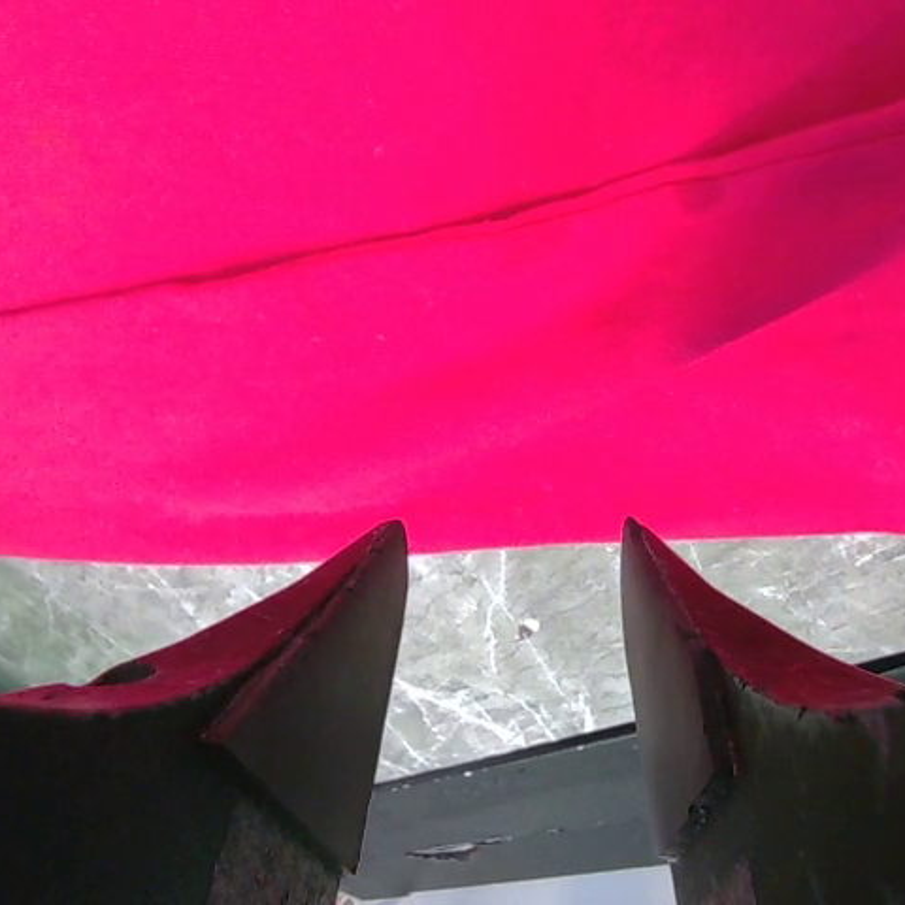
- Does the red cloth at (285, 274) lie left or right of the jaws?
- Left
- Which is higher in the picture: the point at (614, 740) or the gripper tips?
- The gripper tips
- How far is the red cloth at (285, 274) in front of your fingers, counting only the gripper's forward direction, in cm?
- ~7.5 cm
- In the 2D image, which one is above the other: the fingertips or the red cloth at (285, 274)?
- The red cloth at (285, 274)
